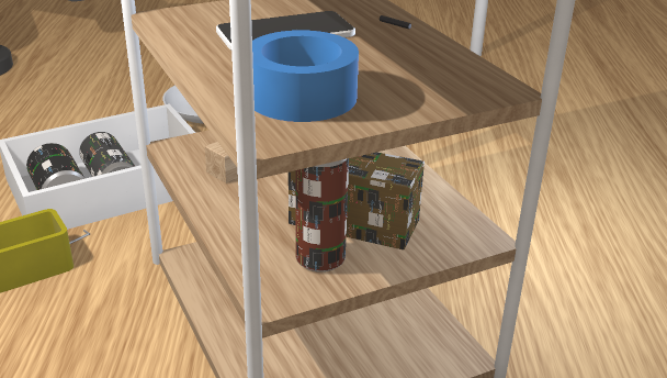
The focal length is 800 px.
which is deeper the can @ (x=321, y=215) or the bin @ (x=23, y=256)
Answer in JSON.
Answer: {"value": "bin"}
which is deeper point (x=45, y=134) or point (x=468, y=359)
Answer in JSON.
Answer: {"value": "point (x=45, y=134)"}
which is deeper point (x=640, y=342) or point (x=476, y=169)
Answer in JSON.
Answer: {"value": "point (x=476, y=169)"}
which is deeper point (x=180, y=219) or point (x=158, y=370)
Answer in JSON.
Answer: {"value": "point (x=180, y=219)"}
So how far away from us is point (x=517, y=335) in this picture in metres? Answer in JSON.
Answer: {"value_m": 1.053}
